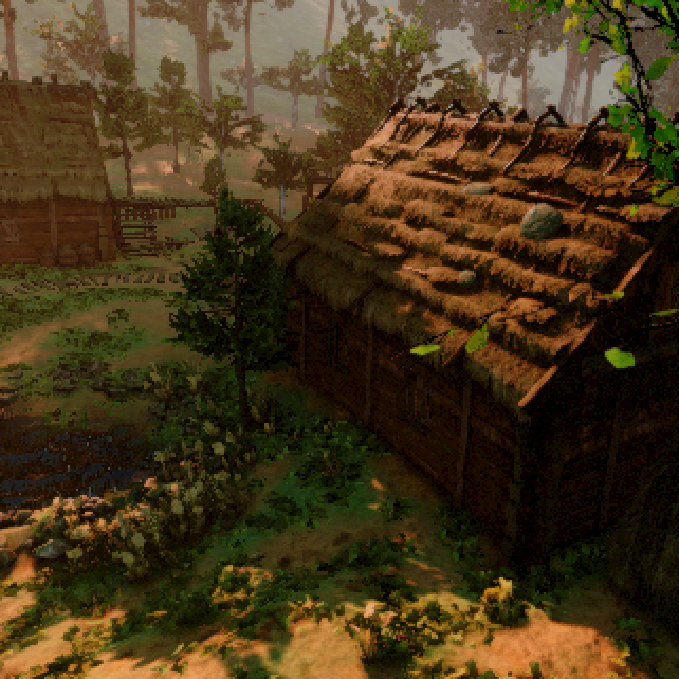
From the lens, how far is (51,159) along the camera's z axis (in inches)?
1300

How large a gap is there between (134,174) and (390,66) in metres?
22.3

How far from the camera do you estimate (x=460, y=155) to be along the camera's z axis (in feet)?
56.0

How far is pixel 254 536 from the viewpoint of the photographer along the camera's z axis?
1432cm

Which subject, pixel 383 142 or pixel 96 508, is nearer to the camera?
pixel 96 508

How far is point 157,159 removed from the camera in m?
60.1

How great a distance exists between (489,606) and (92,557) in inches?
329

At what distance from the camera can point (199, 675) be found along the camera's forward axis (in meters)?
9.51

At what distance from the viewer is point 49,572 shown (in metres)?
14.5

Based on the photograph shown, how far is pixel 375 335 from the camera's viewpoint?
16617 millimetres

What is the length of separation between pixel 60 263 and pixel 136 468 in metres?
16.9

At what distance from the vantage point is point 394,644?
9.43 metres

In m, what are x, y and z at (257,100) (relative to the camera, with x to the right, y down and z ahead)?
(-8.84, -27.64, 79.18)

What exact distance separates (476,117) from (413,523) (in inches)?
425

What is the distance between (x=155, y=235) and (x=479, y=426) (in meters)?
26.7

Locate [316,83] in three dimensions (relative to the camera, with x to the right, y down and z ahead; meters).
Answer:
(-1.90, -25.63, 67.48)

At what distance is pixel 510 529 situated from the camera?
40.0 feet

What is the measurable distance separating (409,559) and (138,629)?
14.7ft

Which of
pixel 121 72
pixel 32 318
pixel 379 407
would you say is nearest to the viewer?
pixel 379 407

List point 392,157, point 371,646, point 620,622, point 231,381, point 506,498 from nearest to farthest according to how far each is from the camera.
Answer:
point 371,646 < point 620,622 < point 506,498 < point 392,157 < point 231,381

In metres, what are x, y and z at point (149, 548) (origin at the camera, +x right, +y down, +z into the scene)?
(-3.43, 3.92, 14.11)

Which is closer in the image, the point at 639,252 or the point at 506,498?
the point at 639,252

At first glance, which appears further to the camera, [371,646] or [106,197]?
[106,197]
